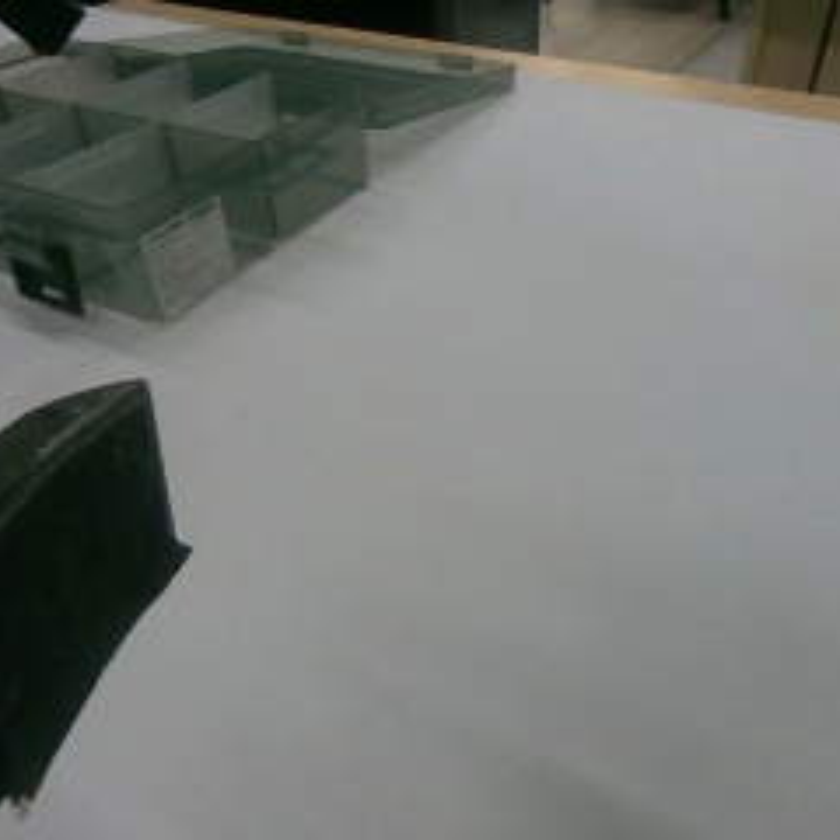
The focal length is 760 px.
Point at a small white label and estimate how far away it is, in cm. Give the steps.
Pixel: (183, 250)
Edge pixels: (170, 220), (206, 285)
Apparent span = sqrt((206 - 170)^2 + (285 - 220)^2) = 74 px
Physical span ≈ 2.6 cm
Depth = focal length * physical span / apparent span = 760 * 2.6 / 74 = 26.7 cm
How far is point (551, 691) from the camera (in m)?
0.15
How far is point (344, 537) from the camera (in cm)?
18.4
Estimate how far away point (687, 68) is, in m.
2.61
